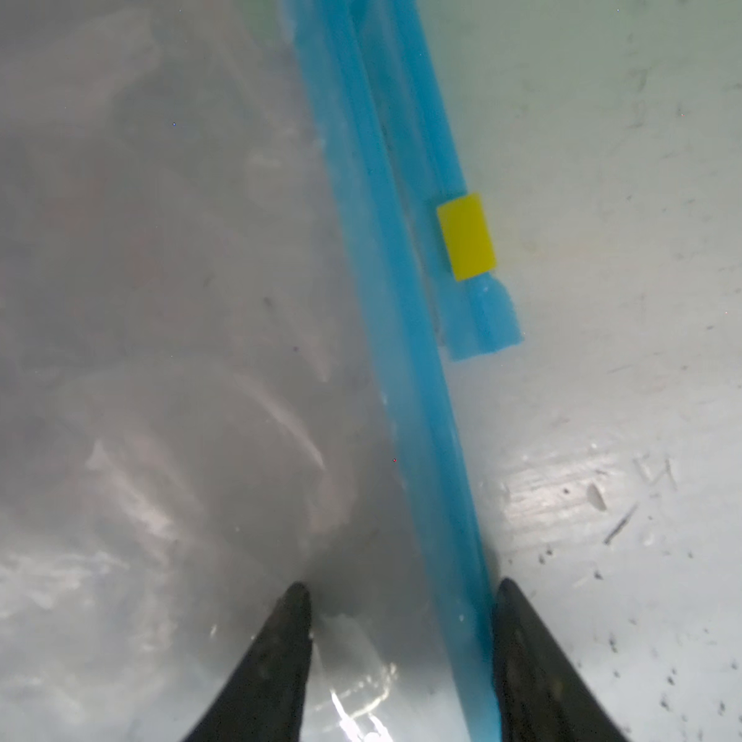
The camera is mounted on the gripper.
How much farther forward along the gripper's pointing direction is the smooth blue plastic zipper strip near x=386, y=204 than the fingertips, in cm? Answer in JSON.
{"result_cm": 2.5}

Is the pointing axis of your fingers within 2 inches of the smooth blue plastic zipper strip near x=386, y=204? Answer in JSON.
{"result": false}

